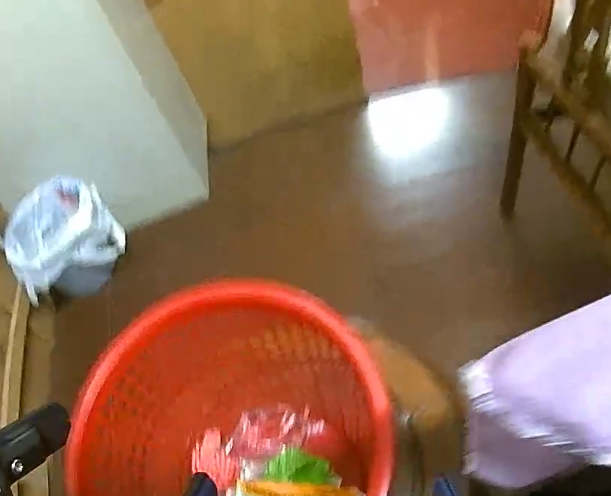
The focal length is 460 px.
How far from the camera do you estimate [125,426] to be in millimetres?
294

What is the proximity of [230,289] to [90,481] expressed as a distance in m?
0.156

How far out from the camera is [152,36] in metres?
1.089

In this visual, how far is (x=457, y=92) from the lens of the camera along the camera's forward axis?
53.18 inches

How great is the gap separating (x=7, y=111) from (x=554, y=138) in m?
1.077

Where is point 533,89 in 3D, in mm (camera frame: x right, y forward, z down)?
(373, 693, -293)

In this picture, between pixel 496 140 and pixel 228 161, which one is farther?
pixel 228 161

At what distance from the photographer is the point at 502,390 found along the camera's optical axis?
4.69 inches

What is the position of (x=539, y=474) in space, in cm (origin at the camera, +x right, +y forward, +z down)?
(11.1, 17.7, 10.1)

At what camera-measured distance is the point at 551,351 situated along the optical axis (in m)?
0.111

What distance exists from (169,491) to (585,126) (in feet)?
2.157

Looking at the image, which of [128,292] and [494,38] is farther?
[494,38]

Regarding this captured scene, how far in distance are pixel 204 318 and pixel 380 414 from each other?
0.138 metres

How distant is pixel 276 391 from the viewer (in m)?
0.372

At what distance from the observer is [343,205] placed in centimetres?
110.4

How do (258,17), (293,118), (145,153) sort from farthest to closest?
(293,118)
(258,17)
(145,153)

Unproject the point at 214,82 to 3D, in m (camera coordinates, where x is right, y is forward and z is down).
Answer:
(-0.271, 1.327, -0.512)

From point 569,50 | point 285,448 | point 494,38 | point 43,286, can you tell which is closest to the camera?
point 285,448

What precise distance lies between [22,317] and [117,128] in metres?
0.480

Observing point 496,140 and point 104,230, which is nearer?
point 104,230

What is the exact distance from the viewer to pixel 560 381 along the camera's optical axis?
10.6 cm

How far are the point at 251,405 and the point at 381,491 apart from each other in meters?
0.196

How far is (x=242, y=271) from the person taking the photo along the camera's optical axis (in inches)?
40.74
